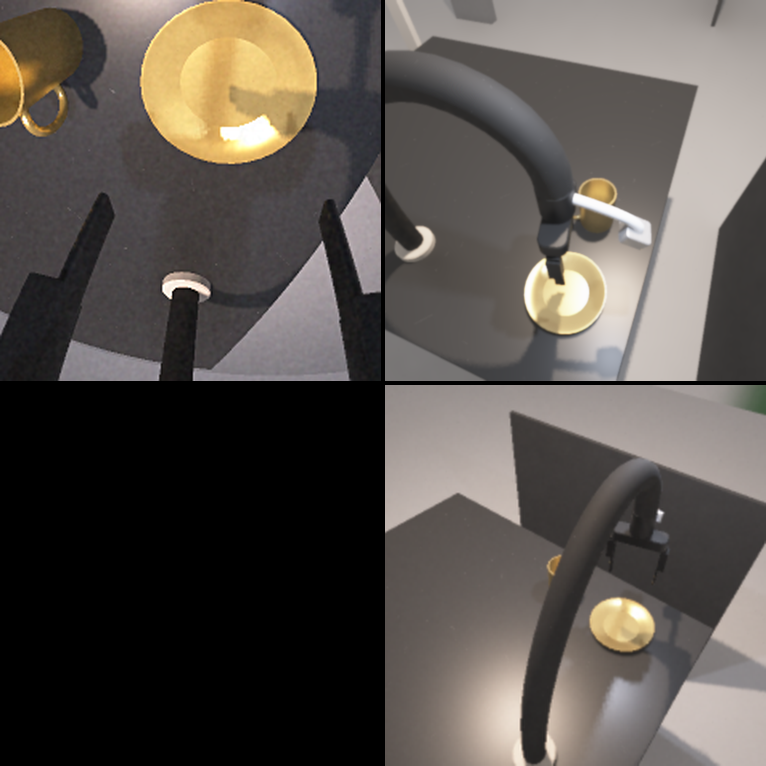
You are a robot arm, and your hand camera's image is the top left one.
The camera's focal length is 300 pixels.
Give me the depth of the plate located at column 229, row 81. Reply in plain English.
I'd say 11.3 inches.
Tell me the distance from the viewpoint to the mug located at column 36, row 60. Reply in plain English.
The mug located at column 36, row 60 sits about 8.3 inches away.
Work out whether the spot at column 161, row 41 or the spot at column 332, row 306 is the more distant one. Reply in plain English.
It's the spot at column 332, row 306.
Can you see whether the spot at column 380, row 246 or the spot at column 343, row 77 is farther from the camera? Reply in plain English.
The spot at column 380, row 246, by depth.
